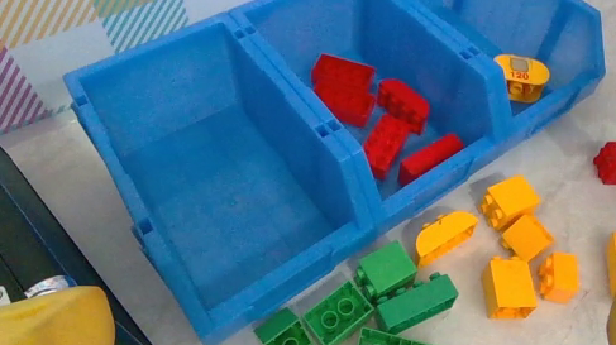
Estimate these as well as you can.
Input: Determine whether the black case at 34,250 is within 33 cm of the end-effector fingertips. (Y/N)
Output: Y
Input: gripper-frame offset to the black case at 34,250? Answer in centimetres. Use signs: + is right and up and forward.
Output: (-13.9, -7.0, 10.0)
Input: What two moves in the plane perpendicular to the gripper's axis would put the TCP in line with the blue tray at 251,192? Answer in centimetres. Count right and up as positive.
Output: (-9.8, -19.3)
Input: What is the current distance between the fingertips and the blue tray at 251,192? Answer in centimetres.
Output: 39.4
